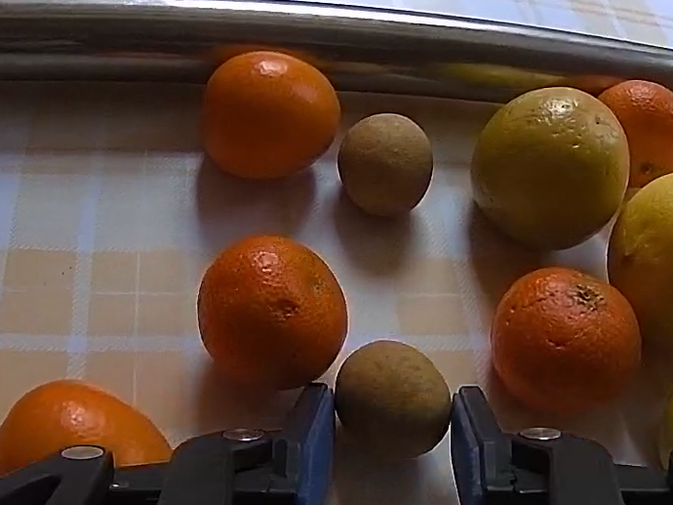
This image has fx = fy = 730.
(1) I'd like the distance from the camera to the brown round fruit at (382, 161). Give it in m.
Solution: 0.200 meters
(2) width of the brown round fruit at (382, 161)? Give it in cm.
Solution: 2.6 centimeters
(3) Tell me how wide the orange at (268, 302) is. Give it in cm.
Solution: 3.3 centimeters
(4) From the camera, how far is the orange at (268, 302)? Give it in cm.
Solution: 15.3 centimeters
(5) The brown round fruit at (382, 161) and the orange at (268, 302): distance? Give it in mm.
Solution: 63 millimeters
